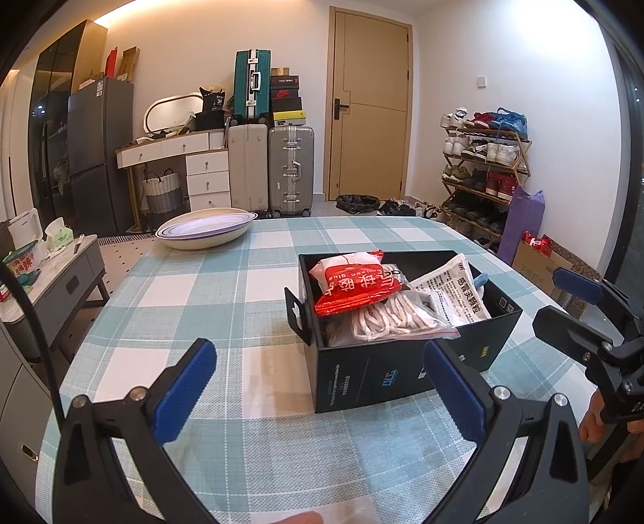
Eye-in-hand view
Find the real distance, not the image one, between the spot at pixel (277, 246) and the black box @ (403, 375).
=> The distance from the spot at pixel (277, 246) to the black box @ (403, 375) is 0.318 m.
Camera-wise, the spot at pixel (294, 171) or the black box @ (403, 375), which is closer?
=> Of the spot at pixel (294, 171) and the black box @ (403, 375), the one in front from the camera's view is the black box @ (403, 375).
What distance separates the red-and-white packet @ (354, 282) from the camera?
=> Along the camera's viewing axis, the red-and-white packet @ (354, 282) is 0.161 m out.
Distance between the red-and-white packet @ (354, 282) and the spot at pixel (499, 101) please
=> The red-and-white packet @ (354, 282) and the spot at pixel (499, 101) are 1.978 m apart.
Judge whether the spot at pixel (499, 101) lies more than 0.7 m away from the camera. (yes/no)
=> Yes.
